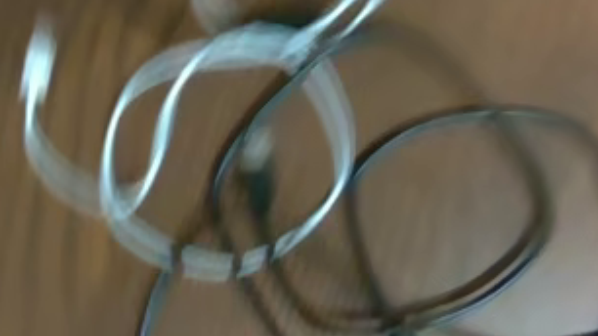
Q: Pixel (14, 254) is how far from the camera? In centimetres, please. No need to be exact. Tell me briefly.
A: Pixel (14, 254) has a depth from the camera of 32 cm.
Q: Is pixel (299, 229) more than 10 cm from where the picture was taken? Reply YES or NO.
A: YES
Q: Camera distance of pixel (530, 53)? In centimetres, please. No need to be exact. Tell me briefly.
A: Seen from the camera, pixel (530, 53) lies at a depth of 30 cm.
